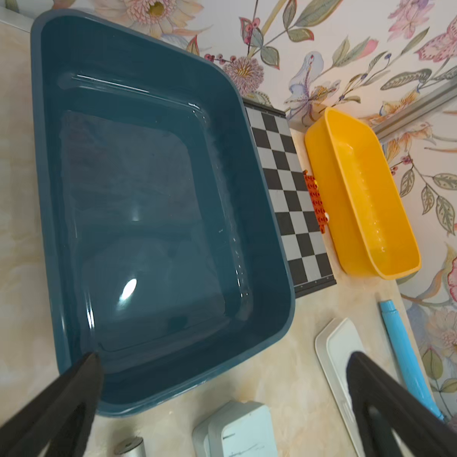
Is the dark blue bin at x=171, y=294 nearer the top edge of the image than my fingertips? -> Yes
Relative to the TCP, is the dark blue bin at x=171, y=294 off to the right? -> No
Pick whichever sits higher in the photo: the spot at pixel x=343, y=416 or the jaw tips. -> The jaw tips
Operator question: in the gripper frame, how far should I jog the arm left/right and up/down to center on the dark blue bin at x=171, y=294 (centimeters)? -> Left by 6.1 cm, down by 11.3 cm
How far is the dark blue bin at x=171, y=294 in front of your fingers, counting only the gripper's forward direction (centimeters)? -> ~16.6 cm
